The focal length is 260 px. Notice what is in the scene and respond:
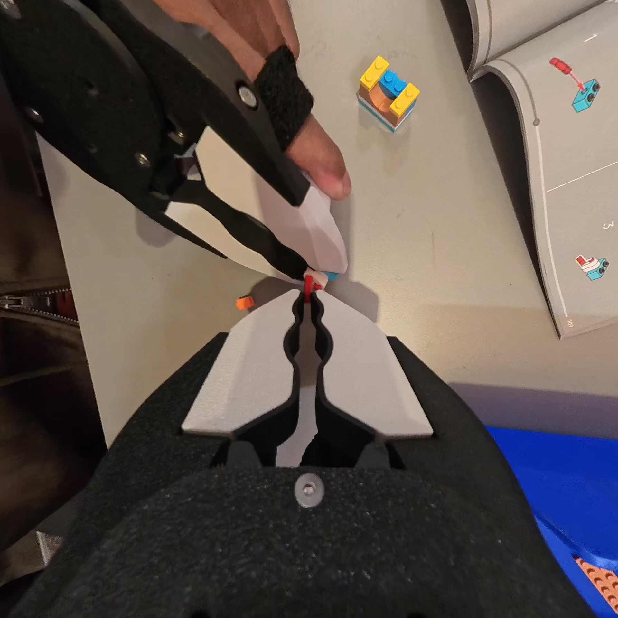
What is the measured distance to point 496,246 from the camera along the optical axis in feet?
0.568

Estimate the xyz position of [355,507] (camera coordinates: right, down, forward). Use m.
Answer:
(0.009, 0.037, 0.048)

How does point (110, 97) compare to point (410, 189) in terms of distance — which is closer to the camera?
point (110, 97)

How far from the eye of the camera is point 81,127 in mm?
97

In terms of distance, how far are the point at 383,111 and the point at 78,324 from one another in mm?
310

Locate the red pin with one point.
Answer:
(307, 290)

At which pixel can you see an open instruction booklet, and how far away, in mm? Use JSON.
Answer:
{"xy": [551, 167], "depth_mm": 144}

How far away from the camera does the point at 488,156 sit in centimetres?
16.7

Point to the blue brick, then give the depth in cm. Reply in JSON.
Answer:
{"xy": [332, 276], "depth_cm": 15.1}

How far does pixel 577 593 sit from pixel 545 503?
9.8 centimetres

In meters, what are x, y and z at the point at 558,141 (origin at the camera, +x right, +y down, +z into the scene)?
(0.134, -0.090, 0.139)

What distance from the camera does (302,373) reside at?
20.3cm

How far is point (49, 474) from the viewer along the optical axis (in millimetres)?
220

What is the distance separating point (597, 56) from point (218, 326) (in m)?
0.268

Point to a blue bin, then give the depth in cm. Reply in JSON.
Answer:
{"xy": [568, 485], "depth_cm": 12.5}

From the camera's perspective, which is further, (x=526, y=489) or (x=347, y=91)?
(x=347, y=91)

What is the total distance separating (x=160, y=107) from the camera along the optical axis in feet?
0.275

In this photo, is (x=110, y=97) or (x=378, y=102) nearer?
(x=110, y=97)

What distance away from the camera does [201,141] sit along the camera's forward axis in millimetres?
91

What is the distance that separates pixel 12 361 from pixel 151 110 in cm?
24.0

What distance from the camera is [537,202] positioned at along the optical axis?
15.1 centimetres
